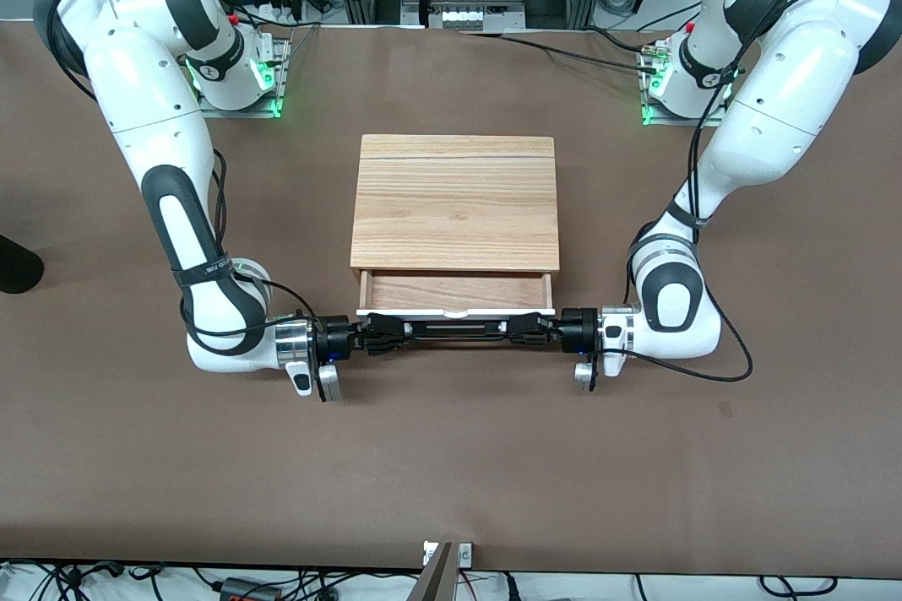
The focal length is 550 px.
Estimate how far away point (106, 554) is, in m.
0.97
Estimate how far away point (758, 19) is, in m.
0.68
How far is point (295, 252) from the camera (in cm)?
115.7
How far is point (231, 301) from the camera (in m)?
0.72
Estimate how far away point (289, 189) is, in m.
1.21
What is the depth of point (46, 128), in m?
1.25
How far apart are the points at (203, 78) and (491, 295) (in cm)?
79.8
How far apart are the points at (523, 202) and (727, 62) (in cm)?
56.4
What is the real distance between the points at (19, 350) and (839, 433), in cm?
158.8
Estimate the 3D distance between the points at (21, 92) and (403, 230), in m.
1.06
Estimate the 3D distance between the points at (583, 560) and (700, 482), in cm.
25.7
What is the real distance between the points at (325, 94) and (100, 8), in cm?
63.5
